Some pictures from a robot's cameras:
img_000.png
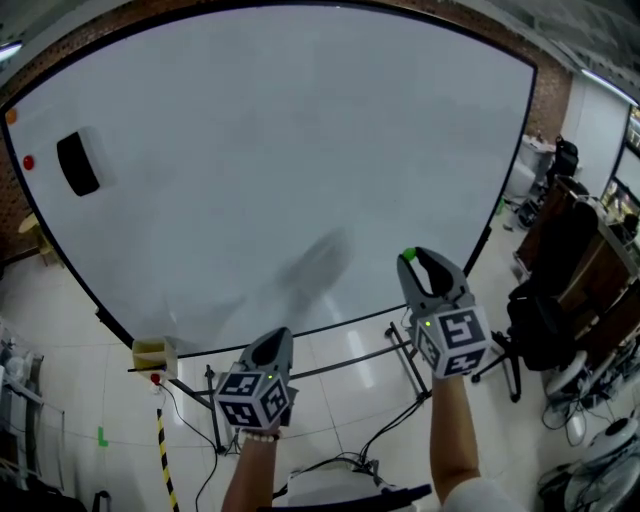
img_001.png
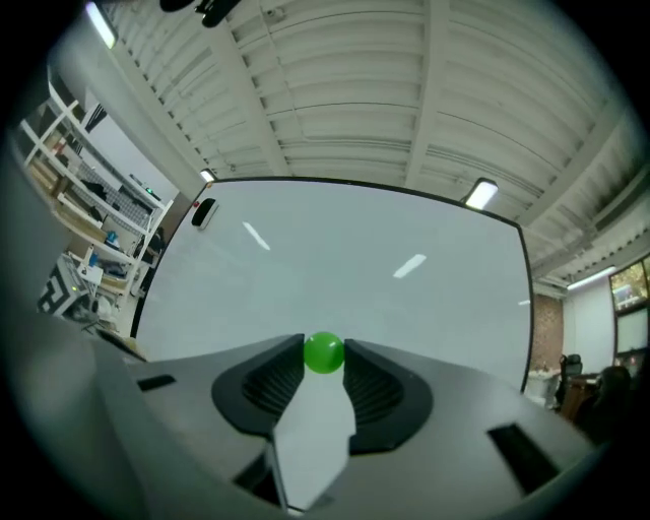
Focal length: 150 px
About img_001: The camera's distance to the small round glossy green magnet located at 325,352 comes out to 9.8 cm.
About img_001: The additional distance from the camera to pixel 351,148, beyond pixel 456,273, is 112.9 cm.
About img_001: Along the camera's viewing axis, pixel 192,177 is 218.5 cm out.
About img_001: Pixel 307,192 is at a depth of 41.7 cm.
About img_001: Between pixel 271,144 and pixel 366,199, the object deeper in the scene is pixel 271,144.
